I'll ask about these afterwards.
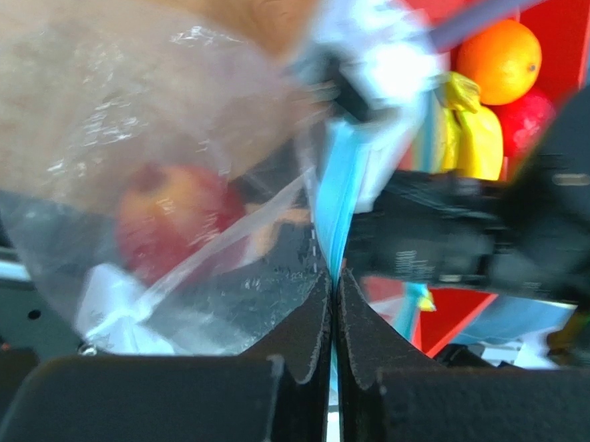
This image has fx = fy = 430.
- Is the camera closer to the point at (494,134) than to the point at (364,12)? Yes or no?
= no
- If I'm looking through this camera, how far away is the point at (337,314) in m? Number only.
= 0.105
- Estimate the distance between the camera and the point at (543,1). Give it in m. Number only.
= 0.424
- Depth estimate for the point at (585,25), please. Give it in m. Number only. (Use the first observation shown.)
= 0.403
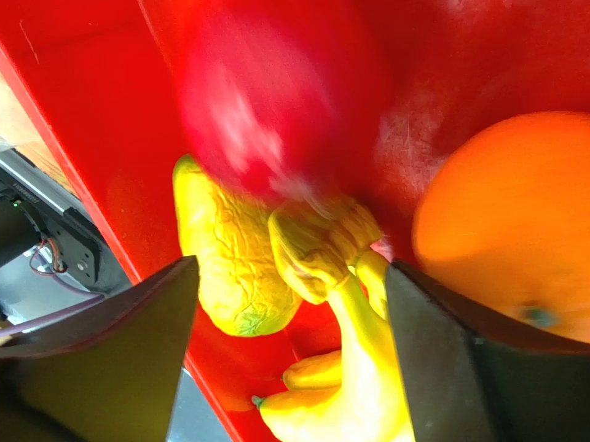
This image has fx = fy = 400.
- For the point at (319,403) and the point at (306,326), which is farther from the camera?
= point at (306,326)
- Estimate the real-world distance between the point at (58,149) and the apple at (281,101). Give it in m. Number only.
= 0.122
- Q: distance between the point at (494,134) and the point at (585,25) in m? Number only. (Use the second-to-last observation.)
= 0.150
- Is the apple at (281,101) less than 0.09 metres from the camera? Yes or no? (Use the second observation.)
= no
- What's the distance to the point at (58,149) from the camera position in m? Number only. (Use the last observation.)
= 0.182
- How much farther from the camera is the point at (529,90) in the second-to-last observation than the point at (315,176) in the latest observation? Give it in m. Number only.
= 0.295
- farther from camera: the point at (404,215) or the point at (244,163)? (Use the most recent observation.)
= point at (404,215)
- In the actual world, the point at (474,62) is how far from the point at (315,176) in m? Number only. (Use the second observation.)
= 0.074
